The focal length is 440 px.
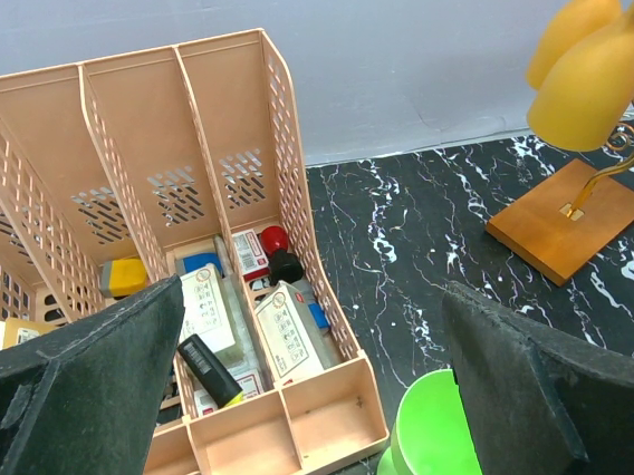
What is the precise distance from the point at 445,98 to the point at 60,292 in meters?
0.590

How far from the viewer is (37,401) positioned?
7.3 cm

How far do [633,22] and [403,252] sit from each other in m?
0.332

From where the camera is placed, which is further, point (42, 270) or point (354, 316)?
point (354, 316)

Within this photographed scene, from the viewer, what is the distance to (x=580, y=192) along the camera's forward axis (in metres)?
0.568

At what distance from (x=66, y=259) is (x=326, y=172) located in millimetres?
384

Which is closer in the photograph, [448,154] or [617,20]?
[617,20]

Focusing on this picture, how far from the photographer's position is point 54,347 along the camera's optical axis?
8.6cm

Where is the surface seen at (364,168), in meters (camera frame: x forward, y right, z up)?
(0.685, 0.074, 0.107)

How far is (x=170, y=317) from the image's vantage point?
136 mm

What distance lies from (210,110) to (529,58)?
1.687 ft

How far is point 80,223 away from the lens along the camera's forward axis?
48.5cm

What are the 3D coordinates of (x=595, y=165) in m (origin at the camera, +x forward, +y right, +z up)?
(0.686, 0.441, 0.114)

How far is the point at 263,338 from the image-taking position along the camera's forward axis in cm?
45.1

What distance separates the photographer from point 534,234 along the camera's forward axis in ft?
1.871

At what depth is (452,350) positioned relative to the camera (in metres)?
0.136

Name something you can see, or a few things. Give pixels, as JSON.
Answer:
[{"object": "green glass", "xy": [435, 447]}]
